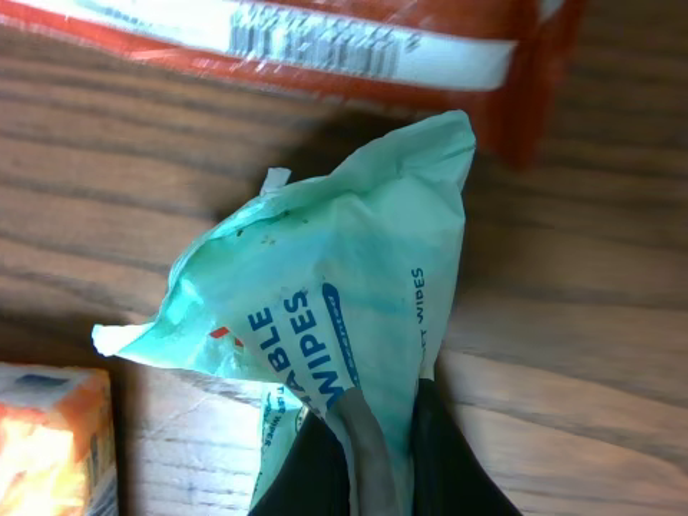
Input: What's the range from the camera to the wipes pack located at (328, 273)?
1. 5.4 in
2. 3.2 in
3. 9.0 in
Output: 2
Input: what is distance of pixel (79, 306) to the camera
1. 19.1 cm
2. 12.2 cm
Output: 2
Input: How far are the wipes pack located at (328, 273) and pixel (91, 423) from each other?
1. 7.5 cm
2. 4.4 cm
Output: 1
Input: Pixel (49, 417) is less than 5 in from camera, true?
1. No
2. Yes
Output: 2
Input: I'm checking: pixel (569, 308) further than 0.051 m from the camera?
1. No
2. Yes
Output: 2
